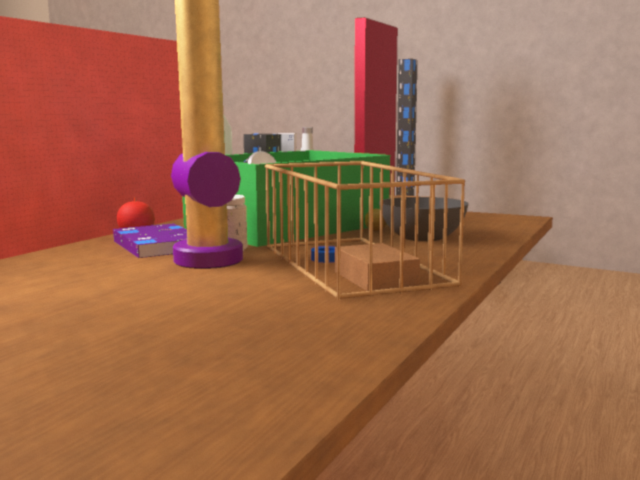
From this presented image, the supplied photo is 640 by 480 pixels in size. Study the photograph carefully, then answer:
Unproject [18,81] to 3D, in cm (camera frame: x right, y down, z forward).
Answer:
(-70.3, -37.0, 152.0)

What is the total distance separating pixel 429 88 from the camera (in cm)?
416.0

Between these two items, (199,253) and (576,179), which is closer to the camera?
(199,253)

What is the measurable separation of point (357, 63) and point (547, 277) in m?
1.701

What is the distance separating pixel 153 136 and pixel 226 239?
0.860m

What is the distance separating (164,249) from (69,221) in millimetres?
541

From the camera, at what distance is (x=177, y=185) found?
3.915 feet

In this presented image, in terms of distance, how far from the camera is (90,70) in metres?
1.707

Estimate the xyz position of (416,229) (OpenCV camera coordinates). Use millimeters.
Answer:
(171, -19, 1157)

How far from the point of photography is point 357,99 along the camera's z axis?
2.745 metres

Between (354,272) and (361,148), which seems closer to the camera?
(354,272)

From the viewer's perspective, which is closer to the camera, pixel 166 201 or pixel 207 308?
pixel 207 308

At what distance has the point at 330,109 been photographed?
457.2cm

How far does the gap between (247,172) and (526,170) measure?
294.5 centimetres

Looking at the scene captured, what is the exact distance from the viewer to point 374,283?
1.010 m

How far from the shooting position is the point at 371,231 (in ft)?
3.163

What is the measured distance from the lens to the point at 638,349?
2.517 metres
